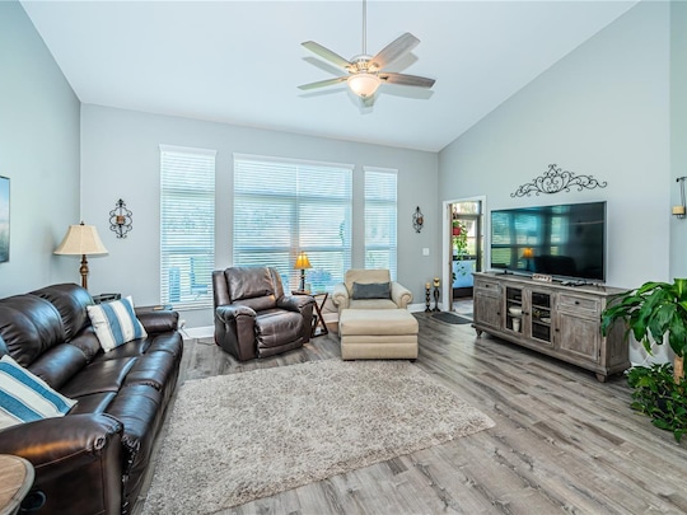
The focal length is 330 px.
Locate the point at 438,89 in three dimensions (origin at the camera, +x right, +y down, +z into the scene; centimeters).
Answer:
(124, -219, 430)

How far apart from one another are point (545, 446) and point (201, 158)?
194 inches

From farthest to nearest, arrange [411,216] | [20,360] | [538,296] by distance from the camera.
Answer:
[411,216]
[538,296]
[20,360]

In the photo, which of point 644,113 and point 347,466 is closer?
point 347,466

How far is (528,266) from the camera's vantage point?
13.6ft

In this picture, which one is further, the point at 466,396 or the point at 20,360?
the point at 466,396

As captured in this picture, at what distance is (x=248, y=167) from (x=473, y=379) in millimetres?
4058

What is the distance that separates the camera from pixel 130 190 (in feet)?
14.5

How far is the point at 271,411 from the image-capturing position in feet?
8.89

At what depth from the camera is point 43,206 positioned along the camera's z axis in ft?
10.9

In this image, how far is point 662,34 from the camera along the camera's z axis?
117 inches

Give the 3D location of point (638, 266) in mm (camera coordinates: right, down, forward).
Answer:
(2988, 88, 3262)

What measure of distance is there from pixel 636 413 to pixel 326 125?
189 inches

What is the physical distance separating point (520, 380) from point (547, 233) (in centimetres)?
176

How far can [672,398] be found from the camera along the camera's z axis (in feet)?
7.63

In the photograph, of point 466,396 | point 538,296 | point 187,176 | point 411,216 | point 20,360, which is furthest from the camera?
point 411,216

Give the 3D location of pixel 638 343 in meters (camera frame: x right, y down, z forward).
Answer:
(3.00, 0.88, 3.27)

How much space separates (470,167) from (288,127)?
299 cm

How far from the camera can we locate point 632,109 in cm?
325

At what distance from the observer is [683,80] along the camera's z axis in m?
2.76

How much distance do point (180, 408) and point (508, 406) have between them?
8.82ft

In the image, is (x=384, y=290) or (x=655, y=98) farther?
(x=384, y=290)

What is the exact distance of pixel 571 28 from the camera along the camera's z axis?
3477mm
